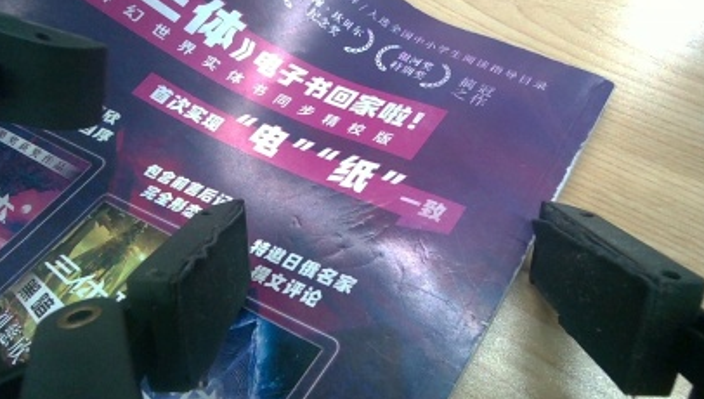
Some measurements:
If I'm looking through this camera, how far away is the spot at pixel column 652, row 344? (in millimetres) 60 mm
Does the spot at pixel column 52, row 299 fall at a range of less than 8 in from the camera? yes
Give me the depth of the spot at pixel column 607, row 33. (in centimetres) 15 cm
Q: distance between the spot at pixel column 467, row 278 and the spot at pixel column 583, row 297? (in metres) 0.03 m
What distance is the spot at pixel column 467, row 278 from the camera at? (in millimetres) 94 mm
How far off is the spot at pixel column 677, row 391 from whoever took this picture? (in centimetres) 8 cm
